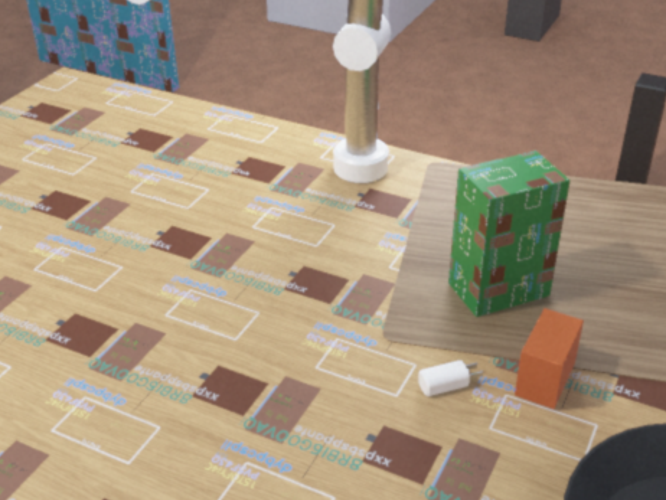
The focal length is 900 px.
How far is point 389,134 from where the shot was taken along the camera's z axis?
269.4 centimetres

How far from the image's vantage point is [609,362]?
36.81 inches

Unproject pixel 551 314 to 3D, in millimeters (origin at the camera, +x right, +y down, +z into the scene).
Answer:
(219, 65, 904)

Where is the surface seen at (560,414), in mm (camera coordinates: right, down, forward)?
(221, 160, 880)

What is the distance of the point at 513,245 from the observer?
0.951 meters

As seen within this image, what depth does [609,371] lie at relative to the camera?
92.5 cm

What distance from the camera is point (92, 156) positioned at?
128.0cm

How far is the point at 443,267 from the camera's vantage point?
3.496 ft

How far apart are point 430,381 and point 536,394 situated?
104 mm

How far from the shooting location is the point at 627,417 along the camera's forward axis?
0.876 meters

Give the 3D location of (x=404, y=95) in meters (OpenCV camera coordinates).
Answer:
(0.228, -0.493, 2.894)

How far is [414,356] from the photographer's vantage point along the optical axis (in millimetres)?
947

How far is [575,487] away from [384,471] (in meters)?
0.170

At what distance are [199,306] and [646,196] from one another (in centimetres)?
59.9

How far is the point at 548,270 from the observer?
39.15 inches
